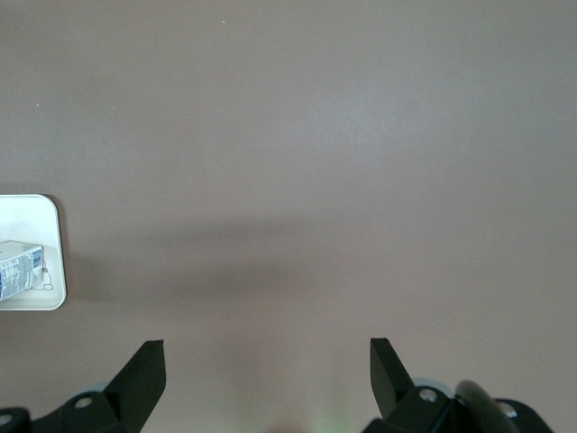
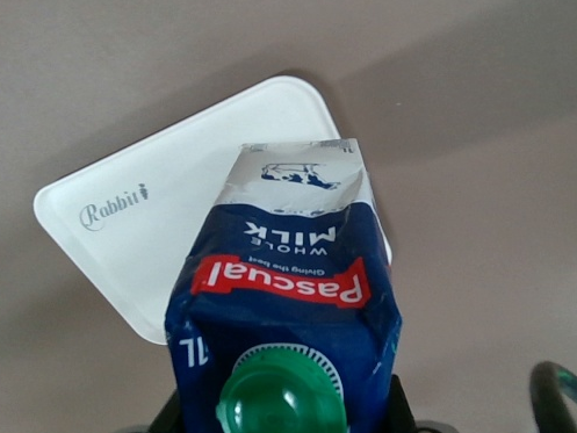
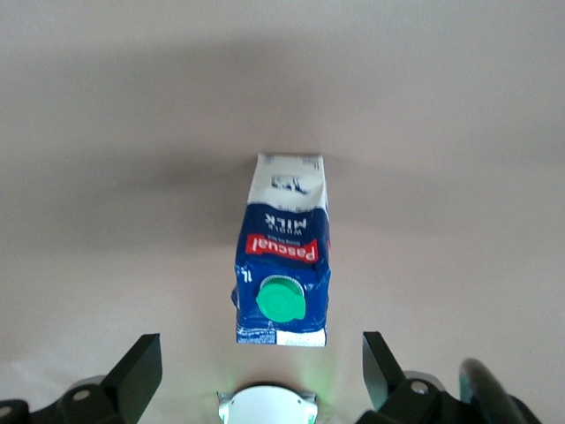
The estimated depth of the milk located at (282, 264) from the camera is 250 mm.
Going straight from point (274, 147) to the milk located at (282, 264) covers 183 mm.
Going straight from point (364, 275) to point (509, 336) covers 277 mm.
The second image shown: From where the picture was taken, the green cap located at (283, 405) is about 112 mm away.
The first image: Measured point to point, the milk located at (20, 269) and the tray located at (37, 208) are 114 mm apart.
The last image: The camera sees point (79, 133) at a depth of 390 mm.
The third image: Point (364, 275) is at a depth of 484 mm.
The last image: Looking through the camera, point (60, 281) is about 503 mm away.
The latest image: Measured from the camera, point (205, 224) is 448 mm away.
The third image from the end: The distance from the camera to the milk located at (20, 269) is 592 mm.
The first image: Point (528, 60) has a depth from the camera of 564 mm.
